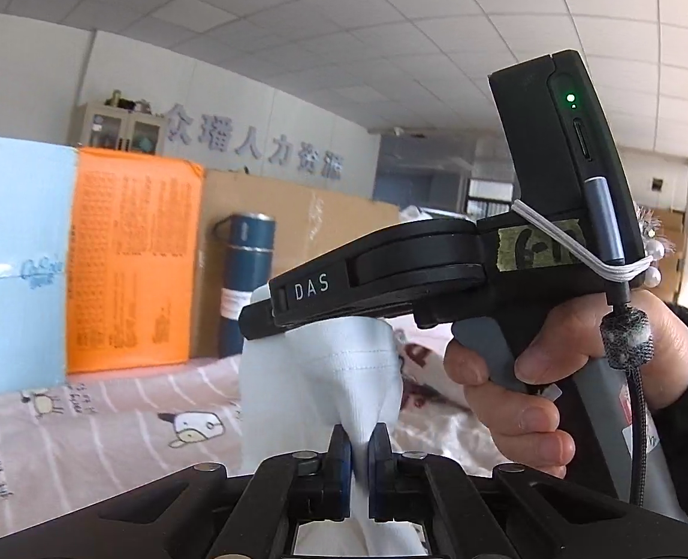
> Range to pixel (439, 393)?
0.473 m.
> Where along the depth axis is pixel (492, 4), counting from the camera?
It's roughly 2.473 m from the lens.
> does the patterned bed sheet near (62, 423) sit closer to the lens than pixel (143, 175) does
Yes
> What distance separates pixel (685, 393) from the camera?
That's 0.128 m.
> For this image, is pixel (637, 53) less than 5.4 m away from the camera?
Yes
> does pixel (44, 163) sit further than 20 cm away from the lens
Yes
